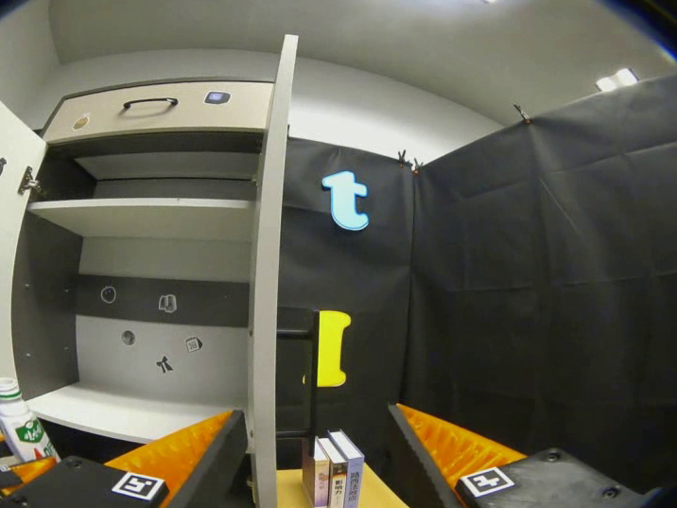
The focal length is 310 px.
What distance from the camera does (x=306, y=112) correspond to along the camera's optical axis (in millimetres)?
1872

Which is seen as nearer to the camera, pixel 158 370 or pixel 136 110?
pixel 136 110

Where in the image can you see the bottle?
(20, 420)

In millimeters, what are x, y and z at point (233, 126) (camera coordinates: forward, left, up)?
(484, 184, 267)

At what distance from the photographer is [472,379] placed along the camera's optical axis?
2.982 ft

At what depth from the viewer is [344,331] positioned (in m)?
1.176

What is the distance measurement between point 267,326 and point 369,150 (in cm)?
142.3

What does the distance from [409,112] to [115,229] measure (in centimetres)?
238.3

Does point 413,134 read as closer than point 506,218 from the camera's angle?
No

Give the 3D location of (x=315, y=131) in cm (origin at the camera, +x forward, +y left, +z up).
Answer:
(136.3, 9.9, 67.2)

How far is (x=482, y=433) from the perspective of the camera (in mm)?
781

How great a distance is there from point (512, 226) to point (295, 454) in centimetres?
126.5

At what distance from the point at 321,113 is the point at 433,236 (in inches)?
51.62

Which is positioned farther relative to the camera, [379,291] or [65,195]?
[379,291]

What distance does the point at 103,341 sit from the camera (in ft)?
1.826

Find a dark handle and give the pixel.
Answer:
[315, 373]

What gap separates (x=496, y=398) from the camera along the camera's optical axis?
0.791m

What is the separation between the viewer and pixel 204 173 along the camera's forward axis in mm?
678

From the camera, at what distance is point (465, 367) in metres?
0.955
